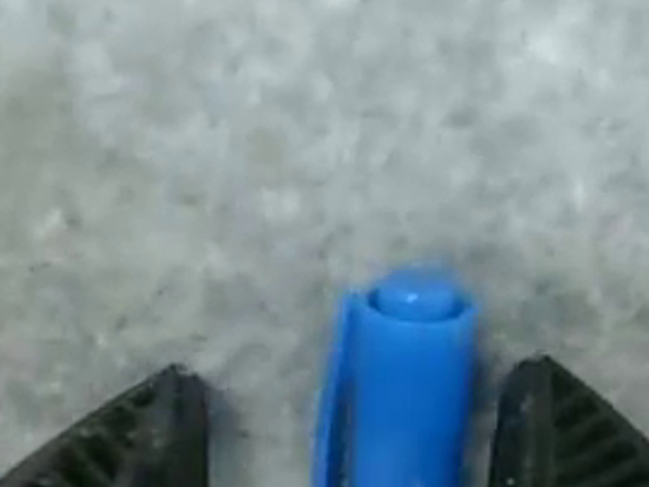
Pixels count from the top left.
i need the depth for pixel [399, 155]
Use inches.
The camera is 4.4 in from pixel [399, 155].
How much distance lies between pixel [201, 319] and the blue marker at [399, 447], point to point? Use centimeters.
2.5 cm
